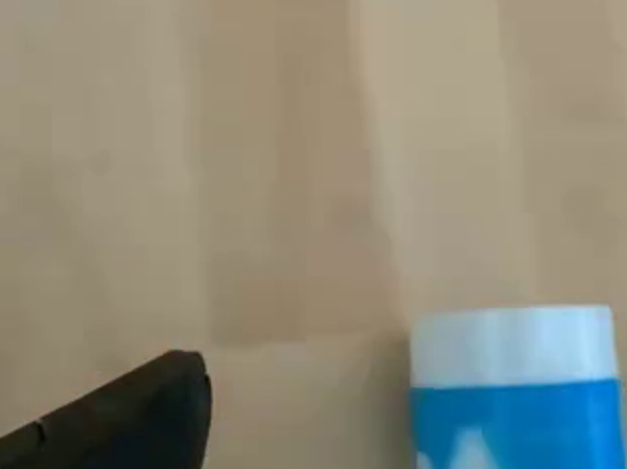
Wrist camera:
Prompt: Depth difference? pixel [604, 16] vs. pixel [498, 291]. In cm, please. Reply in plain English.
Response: Approximately 3.2cm.

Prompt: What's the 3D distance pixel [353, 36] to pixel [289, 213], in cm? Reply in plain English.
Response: Straight line: 5.4cm.

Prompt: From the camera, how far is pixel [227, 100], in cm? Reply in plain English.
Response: About 16.6cm.

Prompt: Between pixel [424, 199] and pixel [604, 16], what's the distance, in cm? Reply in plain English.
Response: Somewhere around 9.5cm.

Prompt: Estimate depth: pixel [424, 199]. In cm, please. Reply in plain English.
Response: 17.4cm from the camera.

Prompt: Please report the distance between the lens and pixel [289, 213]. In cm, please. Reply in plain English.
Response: Approximately 16.4cm.

